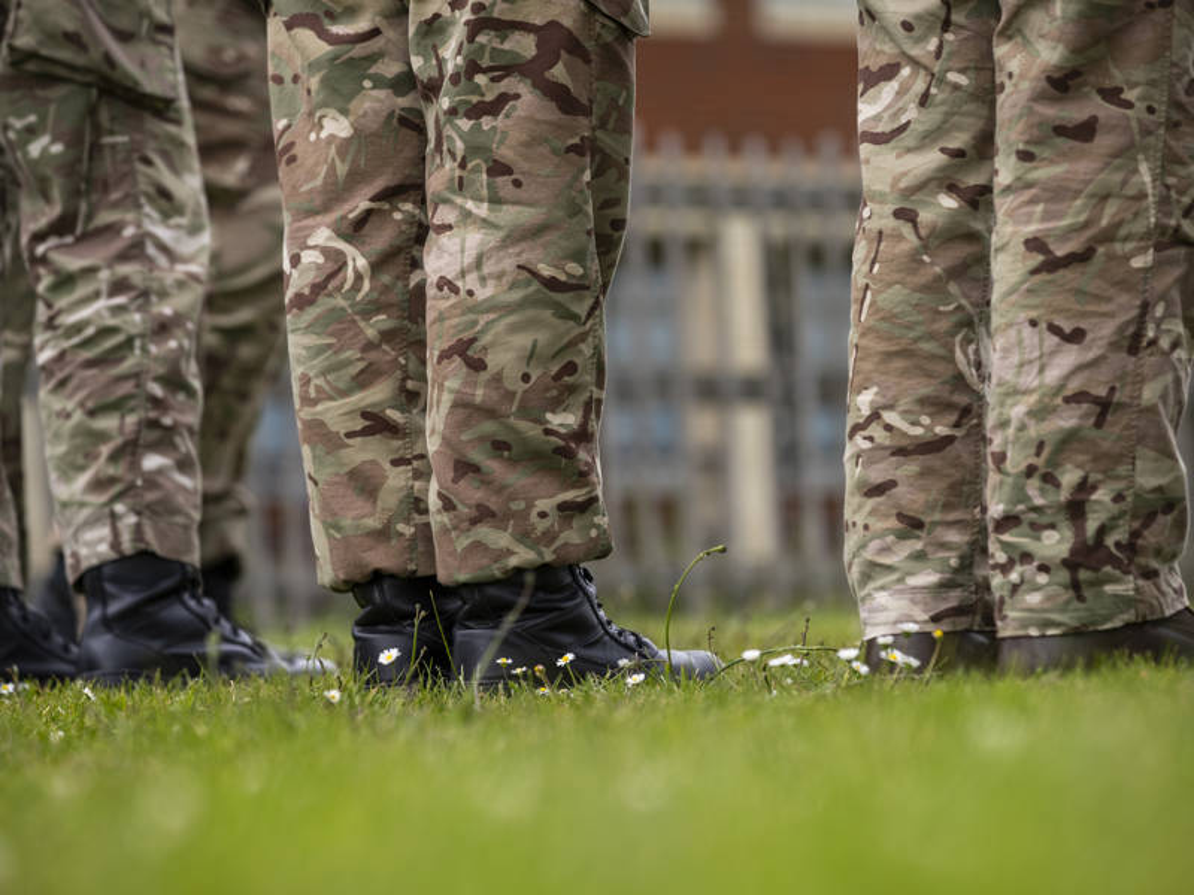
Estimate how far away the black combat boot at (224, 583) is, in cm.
1260.9
